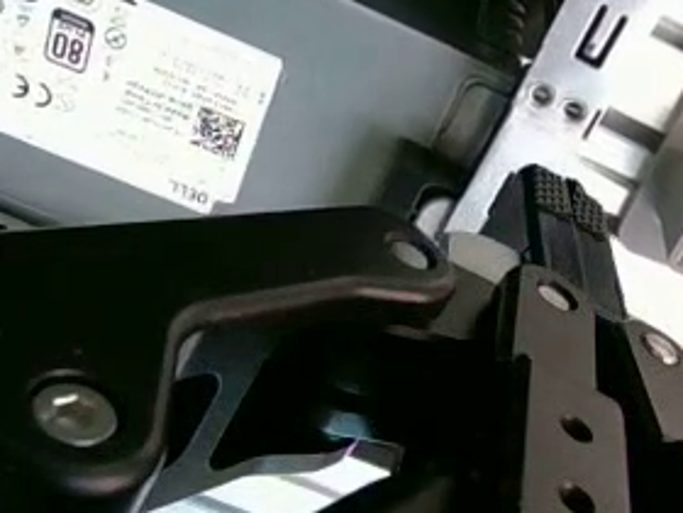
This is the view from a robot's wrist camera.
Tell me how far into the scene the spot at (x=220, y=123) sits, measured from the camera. Its depth is about 21.5 cm.
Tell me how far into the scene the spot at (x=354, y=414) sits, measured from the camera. Its depth is about 11.1 cm.
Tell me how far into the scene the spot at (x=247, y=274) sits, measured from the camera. Its depth is about 9.8 cm.
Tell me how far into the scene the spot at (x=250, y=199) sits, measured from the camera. Its depth is about 22.4 cm.
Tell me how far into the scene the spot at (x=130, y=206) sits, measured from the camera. Its depth is about 23.1 cm.
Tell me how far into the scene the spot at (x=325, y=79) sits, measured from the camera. Its depth is about 20.6 cm.
